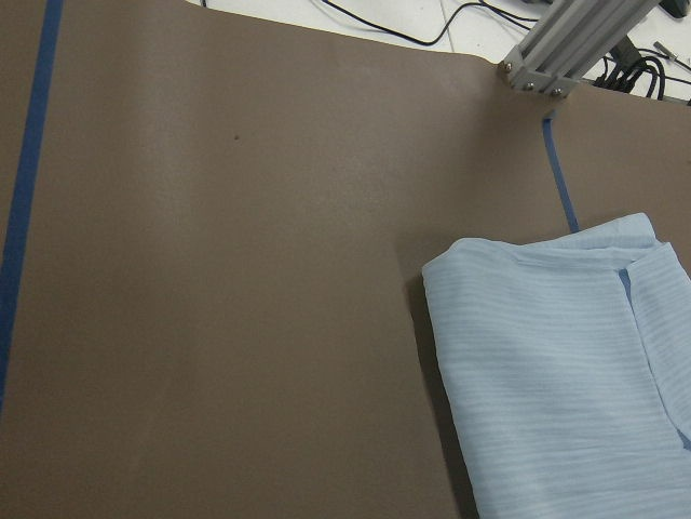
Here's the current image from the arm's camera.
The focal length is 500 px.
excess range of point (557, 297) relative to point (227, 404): 103 mm
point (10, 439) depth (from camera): 233 mm
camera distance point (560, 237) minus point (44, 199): 127 mm
